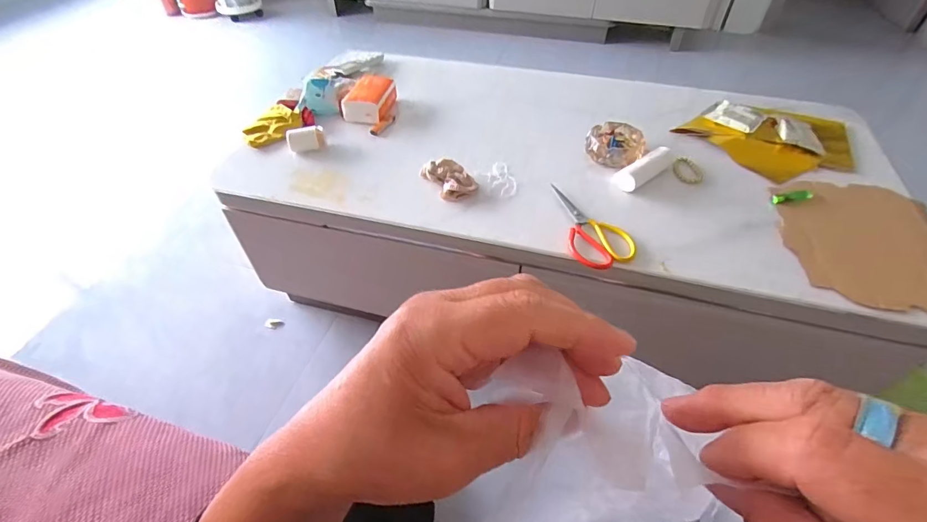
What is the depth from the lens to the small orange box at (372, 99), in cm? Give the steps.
Edge pixels: (342, 99), (395, 99)
True size across the view ≈ 12.8 cm
Apparent size = 395 − 342 = 53 px
Focal length ≈ 440 px
Distance = focal length × true size ÷ apparent size = 440 × 12.8 ÷ 53 = 106.3 cm
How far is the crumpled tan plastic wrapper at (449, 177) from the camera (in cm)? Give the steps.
Edge pixels: (430, 160), (465, 196)
True size across the view ≈ 9.9 cm
Apparent size = √((465 − 430)² + (196 − 160)²) = 50 px
Distance = focal length × true size ÷ apparent size = 440 × 9.9 ÷ 50 = 87.1 cm
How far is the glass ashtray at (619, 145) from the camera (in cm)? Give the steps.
Edge pixels: (584, 145), (646, 145)
True size across the view ≈ 13.2 cm
Apparent size = 646 − 584 = 62 px
Distance = focal length × true size ÷ apparent size = 440 × 13.2 ÷ 62 = 93.7 cm
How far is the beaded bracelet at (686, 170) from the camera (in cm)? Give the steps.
Edge pixels: (672, 172), (702, 172)
True size across the view ≈ 6.1 cm
Apparent size = 702 − 672 = 30 px
Distance = focal length × true size ÷ apparent size = 440 × 6.1 ÷ 30 = 89.5 cm
